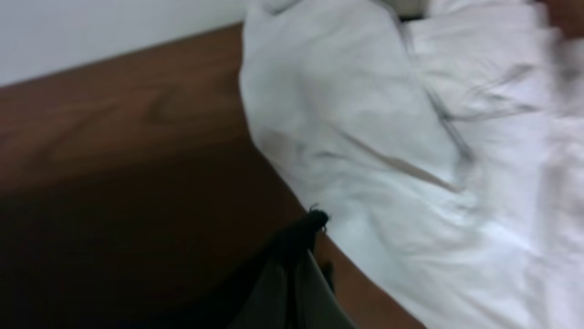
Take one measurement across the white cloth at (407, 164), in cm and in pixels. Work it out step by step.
True size ≈ 26.5 cm
Opposite edges: (272, 164), (555, 164)
Size in pixels = 555 - 272 = 283 px
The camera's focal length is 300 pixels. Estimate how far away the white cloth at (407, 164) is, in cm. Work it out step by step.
Depth = focal length * true size / size in pixels = 300 * 26.5 / 283 = 28.1 cm
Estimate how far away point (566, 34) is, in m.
0.36
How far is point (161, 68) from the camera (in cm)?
35.1
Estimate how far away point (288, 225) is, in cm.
30.7
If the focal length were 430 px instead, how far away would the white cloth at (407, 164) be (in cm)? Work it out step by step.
Depth = focal length * true size / size in pixels = 430 * 26.5 / 283 = 40.3 cm
